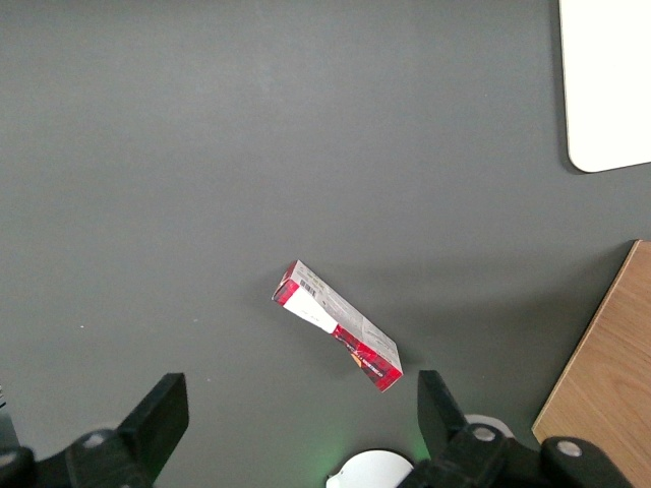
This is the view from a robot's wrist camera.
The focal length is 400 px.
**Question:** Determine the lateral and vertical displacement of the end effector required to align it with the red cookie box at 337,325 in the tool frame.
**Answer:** Right by 0.026 m, down by 0.111 m.

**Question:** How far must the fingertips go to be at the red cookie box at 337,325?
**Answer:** 0.373 m.

